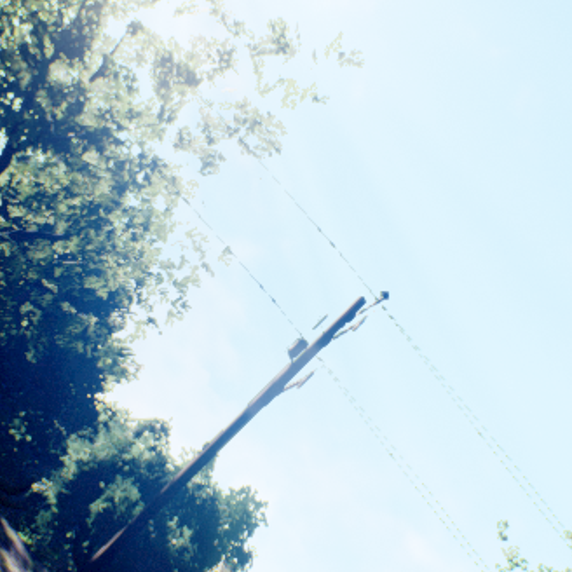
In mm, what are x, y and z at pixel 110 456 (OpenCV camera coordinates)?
(-17753, 17152, 56124)

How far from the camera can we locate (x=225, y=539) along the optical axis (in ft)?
211

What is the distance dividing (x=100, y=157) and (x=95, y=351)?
33146 mm

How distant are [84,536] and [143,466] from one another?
11.4 m

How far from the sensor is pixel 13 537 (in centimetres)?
2190

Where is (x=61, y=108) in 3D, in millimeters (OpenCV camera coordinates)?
(-5832, -4600, 14287)

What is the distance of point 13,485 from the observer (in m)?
76.8

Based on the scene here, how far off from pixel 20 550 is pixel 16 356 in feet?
84.8

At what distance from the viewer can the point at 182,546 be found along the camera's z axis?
53.8 meters

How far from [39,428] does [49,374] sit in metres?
5.09

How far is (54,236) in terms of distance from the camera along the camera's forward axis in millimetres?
19769

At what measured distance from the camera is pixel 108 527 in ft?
149

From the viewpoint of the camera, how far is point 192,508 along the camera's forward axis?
194ft

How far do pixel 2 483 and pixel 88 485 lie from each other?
32.5 m

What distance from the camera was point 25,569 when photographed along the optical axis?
20796 mm

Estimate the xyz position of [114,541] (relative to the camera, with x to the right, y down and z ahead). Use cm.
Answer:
(-250, 370, 806)

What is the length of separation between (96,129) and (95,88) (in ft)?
13.5

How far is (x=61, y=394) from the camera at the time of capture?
50.3m
